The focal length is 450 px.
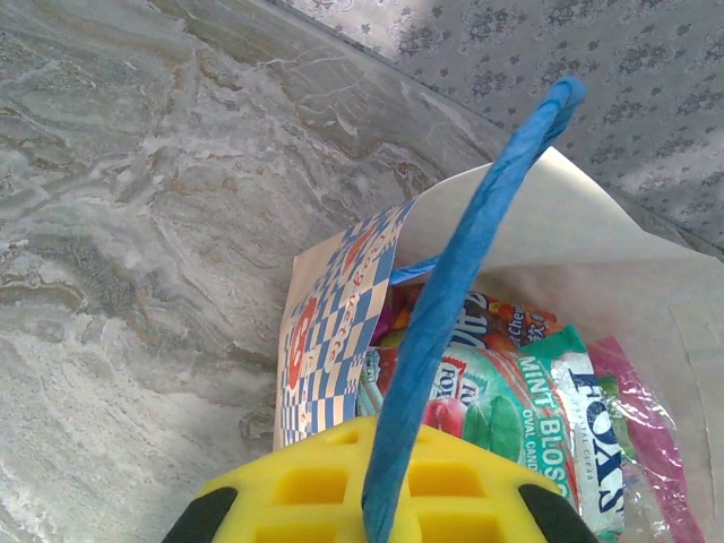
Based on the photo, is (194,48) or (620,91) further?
(620,91)

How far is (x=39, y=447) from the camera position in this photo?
0.295m

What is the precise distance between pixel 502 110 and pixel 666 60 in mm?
193

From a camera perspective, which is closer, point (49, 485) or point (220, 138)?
point (49, 485)

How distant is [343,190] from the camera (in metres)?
0.466

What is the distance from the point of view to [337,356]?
0.512ft

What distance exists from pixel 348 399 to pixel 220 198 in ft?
1.052

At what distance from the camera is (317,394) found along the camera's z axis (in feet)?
0.543

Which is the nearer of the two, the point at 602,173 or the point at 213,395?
the point at 213,395

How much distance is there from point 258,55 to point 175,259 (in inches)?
9.53

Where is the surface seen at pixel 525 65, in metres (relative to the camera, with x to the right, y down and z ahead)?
(0.195, -0.256, 0.545)

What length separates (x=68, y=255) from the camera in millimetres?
334

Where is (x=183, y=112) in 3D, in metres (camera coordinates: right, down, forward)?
(-0.170, -0.148, 0.409)

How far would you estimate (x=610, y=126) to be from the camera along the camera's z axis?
2.013ft

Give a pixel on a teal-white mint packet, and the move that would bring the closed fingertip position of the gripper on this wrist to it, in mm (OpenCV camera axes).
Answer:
[532,407], offset (83, 34, 132)

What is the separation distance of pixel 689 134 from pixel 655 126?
0.167 feet

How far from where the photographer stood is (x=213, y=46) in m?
0.443

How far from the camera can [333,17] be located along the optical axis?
521mm
